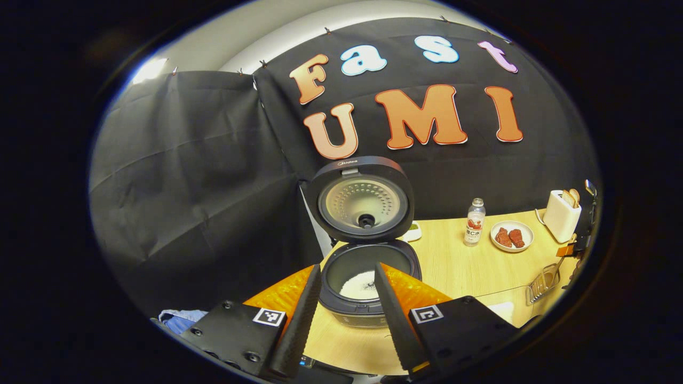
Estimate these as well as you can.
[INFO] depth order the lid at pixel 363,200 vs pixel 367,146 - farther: pixel 367,146
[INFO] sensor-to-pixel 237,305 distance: 6.5 centimeters
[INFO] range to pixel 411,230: 68.4 centimeters
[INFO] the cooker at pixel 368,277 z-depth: 43.1 centimeters
